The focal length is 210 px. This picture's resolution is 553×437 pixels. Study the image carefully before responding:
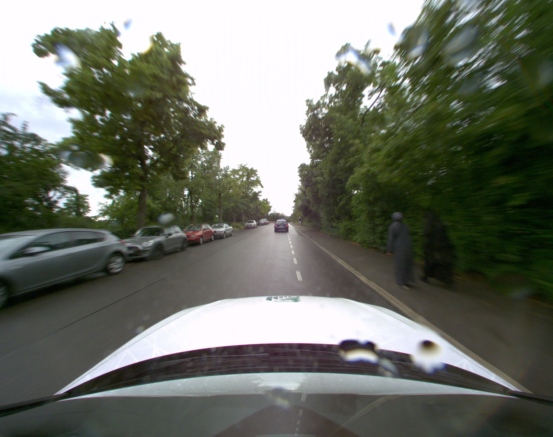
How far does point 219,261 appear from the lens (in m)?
7.78

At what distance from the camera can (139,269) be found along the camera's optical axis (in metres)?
7.03

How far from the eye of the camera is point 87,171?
13898mm

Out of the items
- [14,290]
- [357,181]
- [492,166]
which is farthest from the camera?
[357,181]

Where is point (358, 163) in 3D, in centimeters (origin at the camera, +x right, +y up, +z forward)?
(298, 203, 791)

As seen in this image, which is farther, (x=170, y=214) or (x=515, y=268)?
(x=170, y=214)

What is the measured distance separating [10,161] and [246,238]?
44.0ft

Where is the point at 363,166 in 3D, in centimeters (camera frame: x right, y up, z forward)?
(292, 177, 727)

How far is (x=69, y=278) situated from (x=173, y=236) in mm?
5118

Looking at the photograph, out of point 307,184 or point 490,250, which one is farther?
point 307,184

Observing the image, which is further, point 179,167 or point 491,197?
point 179,167

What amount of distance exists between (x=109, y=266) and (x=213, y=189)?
55.7ft

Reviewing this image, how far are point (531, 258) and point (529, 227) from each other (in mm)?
543

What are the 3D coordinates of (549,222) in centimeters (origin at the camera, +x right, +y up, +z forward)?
(406, -8, 312)

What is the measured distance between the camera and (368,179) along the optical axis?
269 inches

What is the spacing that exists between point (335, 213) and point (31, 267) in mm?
14587

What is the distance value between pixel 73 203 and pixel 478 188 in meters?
27.7

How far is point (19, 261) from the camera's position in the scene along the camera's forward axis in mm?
4139

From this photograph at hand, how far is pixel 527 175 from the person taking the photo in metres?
3.24

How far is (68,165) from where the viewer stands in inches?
466

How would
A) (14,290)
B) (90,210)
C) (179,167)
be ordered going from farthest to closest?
(90,210)
(179,167)
(14,290)

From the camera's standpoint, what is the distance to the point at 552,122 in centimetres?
272

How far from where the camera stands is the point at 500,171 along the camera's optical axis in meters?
3.44
